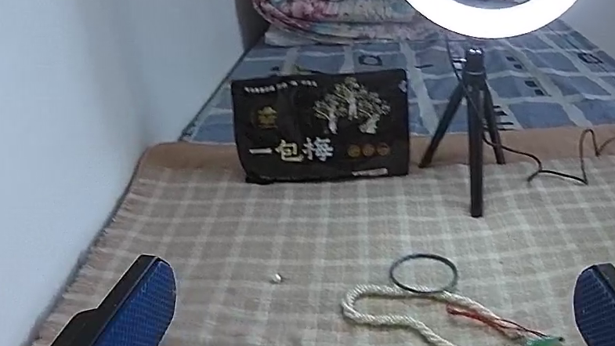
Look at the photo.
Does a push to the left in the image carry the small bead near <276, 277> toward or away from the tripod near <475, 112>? Away from
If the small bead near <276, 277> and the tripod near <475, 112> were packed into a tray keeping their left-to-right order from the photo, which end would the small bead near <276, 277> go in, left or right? Left
